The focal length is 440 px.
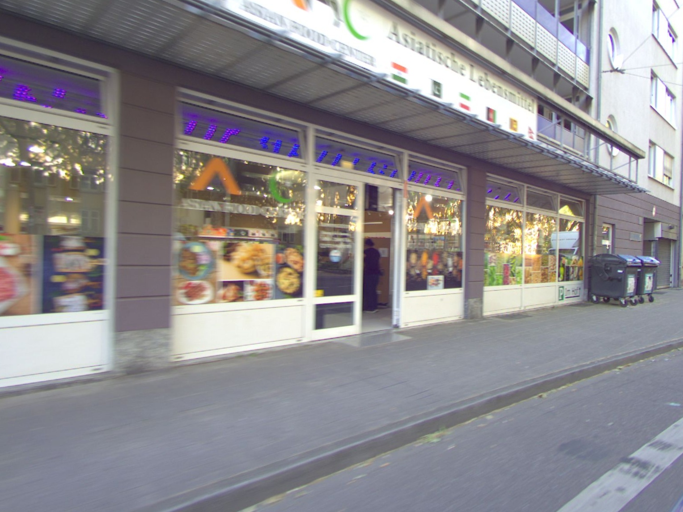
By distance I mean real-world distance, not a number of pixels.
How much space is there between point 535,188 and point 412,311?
18.6 feet

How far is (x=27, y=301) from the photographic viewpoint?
163 inches

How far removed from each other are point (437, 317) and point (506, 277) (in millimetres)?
2600

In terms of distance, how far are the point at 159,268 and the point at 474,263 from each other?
614 cm

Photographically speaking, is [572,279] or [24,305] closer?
[24,305]

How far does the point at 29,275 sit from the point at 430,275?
19.6 feet

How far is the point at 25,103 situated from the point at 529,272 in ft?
32.9

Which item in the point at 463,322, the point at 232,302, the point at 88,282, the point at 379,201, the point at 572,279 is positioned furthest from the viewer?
the point at 572,279

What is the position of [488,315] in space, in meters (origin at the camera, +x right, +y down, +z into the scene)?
(3.07, 1.18, 9.16)

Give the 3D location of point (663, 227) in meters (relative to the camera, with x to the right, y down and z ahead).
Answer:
(14.00, -1.20, 18.77)

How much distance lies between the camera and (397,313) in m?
7.63

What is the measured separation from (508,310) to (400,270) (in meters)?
3.75

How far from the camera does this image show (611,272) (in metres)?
12.2

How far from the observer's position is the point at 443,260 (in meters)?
8.27

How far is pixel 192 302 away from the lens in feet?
16.6

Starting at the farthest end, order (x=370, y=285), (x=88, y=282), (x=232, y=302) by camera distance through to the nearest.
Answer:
(x=370, y=285) → (x=232, y=302) → (x=88, y=282)

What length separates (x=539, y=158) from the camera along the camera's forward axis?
8602 millimetres

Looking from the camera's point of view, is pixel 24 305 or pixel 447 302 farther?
pixel 447 302

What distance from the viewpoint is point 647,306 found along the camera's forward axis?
11732 mm

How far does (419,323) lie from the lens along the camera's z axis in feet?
25.6

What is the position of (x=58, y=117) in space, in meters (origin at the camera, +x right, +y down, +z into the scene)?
(-2.65, -1.26, 4.27)

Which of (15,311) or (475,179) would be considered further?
(475,179)

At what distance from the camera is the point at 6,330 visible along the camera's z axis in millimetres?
4038
